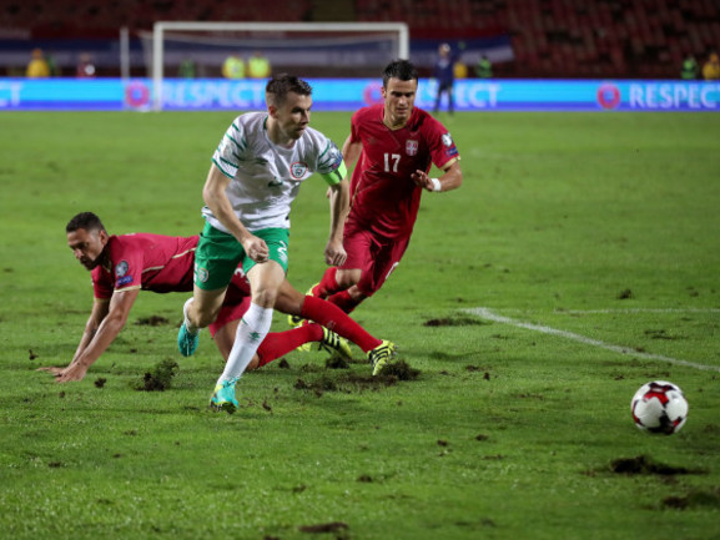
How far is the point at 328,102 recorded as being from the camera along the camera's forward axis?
242 feet

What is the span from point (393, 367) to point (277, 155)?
1.97 m

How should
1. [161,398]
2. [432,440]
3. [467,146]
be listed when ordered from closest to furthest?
1. [432,440]
2. [161,398]
3. [467,146]

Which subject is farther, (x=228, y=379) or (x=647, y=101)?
(x=647, y=101)

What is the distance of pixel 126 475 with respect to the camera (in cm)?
1018

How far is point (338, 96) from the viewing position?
243ft

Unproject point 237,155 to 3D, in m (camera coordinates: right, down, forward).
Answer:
(-0.67, -0.63, 12.54)

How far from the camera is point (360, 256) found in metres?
16.8

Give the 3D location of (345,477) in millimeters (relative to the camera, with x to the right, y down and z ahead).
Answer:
(-66, 915, 10062)

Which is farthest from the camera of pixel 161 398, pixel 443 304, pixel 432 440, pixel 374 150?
pixel 443 304

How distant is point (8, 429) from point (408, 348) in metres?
4.79

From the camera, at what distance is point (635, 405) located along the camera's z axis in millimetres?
11384

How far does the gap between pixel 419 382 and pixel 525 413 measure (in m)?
1.74

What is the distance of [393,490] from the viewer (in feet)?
31.7

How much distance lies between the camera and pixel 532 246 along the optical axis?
2676 cm

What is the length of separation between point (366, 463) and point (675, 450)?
1.46m

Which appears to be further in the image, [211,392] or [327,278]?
[327,278]

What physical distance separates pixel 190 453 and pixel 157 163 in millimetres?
31842

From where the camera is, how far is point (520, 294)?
824 inches

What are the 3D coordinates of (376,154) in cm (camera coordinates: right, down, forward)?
(12, -86, 1684)

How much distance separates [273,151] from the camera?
41.8 ft

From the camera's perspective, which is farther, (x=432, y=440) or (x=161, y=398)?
(x=161, y=398)

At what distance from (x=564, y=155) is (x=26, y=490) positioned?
3606 centimetres
